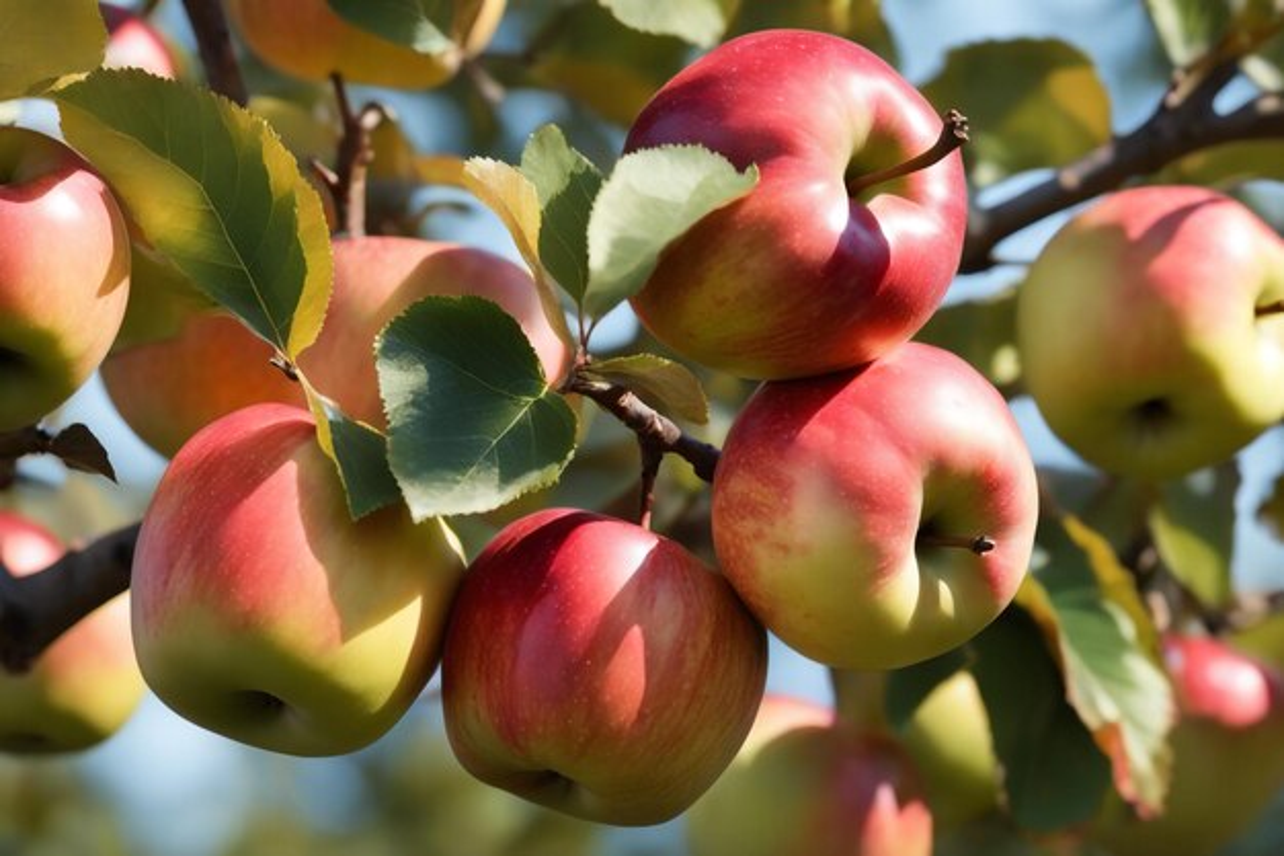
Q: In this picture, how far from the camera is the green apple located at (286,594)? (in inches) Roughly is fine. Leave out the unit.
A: 25
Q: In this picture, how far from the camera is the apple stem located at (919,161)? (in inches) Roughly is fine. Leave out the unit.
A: 26
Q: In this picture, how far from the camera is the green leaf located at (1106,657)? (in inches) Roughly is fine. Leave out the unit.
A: 32
